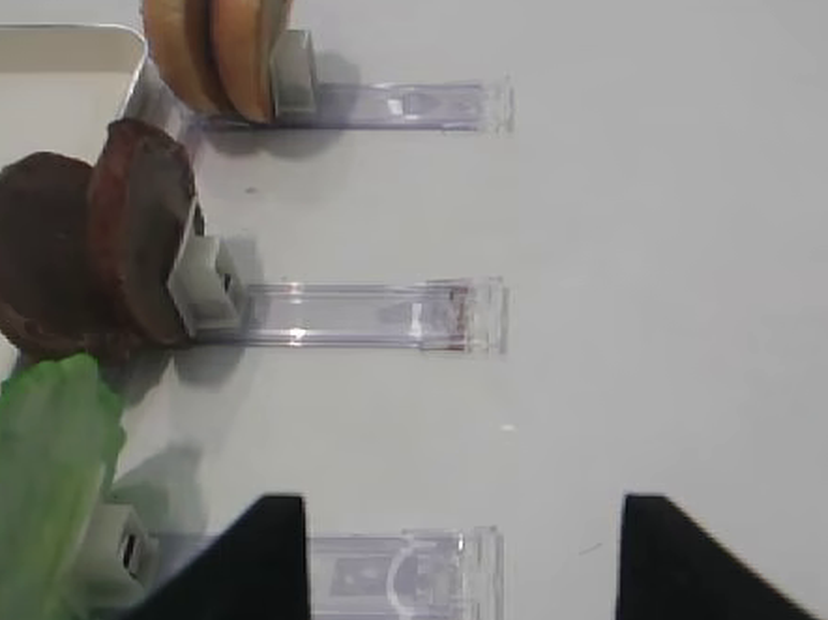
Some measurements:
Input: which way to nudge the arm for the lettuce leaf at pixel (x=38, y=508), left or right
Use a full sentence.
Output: To line up with the lettuce leaf at pixel (x=38, y=508), the gripper must shift left.
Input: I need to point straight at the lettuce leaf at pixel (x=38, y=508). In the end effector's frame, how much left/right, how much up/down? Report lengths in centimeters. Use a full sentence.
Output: To center the lettuce leaf at pixel (x=38, y=508) on the tool axis, the gripper moves 12.7 cm to the left and 7.5 cm down.
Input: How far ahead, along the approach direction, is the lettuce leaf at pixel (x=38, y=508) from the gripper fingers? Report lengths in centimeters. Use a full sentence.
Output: Along where the gripper points, the separation between its tips and the lettuce leaf at pixel (x=38, y=508) is 13.9 cm.
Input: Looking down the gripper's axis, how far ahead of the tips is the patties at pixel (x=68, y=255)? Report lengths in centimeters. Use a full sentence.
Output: To be level with the patties at pixel (x=68, y=255), the gripper must still advance 25.8 cm.
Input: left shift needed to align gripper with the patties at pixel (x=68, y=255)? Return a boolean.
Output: true
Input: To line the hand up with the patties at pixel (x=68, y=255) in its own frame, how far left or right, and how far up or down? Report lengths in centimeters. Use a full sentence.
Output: The in-plane displacement from the gripper axis to the patties at pixel (x=68, y=255) amounts to 15.8 cm to the left and 2.8 cm down.
